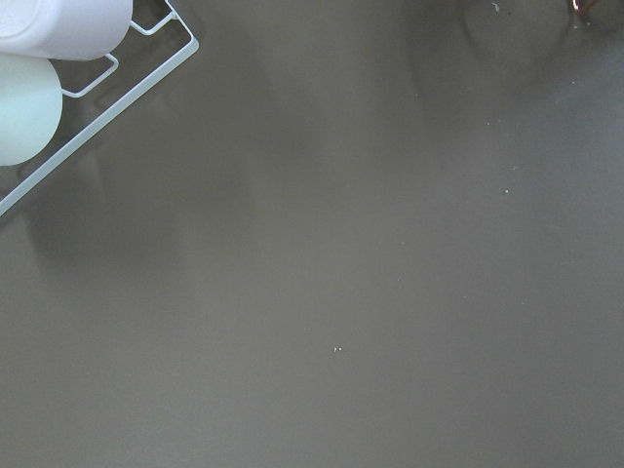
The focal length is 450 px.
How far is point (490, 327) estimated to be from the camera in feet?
1.128

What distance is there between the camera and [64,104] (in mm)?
355

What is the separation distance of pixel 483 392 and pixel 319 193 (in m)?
0.197

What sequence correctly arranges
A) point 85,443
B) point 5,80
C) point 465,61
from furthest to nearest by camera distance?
1. point 85,443
2. point 465,61
3. point 5,80

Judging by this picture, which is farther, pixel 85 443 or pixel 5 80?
pixel 85 443

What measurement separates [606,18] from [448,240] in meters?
0.201

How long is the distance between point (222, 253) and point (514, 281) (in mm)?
223

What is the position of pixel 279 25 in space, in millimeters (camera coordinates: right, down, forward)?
(-25, -161, 345)

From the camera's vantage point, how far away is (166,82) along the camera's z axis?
1.152 ft

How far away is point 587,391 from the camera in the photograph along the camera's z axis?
341mm

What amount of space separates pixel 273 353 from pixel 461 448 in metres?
0.162

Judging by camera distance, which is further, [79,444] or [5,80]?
[79,444]

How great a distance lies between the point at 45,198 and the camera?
35.9 cm

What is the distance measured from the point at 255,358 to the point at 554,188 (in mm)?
261

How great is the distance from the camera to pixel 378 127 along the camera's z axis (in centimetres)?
34.4

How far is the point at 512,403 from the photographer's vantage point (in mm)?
345

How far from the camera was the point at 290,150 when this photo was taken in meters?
0.348

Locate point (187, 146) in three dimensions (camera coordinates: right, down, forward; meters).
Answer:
(-0.097, -0.070, 0.352)

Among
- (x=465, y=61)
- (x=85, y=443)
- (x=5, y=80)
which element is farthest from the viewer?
(x=85, y=443)

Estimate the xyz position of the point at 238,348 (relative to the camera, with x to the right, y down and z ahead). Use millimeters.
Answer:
(-58, 88, 355)

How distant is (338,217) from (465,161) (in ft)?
0.342

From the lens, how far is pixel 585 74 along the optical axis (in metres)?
0.335
